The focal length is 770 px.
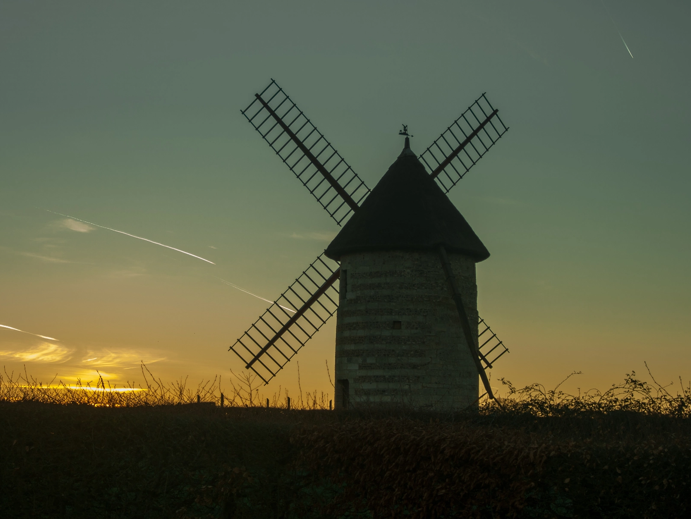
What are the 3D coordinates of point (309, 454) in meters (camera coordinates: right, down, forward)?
(-0.50, 2.71, 10.75)

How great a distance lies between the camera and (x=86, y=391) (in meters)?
14.4

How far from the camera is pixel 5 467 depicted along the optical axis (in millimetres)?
10954

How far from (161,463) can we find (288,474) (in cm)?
182

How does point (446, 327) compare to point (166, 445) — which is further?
point (446, 327)

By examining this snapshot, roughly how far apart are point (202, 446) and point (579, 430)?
6.49 m

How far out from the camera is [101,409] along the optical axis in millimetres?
12501

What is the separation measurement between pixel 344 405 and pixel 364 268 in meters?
3.24

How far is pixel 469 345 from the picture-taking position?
1779 centimetres

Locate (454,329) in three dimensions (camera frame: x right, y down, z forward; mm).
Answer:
(2509, 1600, 17714)

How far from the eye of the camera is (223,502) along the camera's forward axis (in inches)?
410

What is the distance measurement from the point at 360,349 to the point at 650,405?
6.71 meters

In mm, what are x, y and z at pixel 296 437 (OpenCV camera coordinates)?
(-705, 2564, 11131)

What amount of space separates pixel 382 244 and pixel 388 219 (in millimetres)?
852

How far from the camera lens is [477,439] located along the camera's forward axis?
9.71 m

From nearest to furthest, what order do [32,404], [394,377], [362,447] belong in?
[362,447], [32,404], [394,377]

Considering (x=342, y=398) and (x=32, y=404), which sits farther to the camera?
(x=342, y=398)

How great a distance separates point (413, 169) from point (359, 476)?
1107cm

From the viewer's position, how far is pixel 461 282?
59.7 ft

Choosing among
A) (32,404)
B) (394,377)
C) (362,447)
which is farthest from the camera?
(394,377)

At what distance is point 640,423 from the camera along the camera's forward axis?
12477 millimetres

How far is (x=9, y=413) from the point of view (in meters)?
11.9

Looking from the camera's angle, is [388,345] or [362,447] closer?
[362,447]
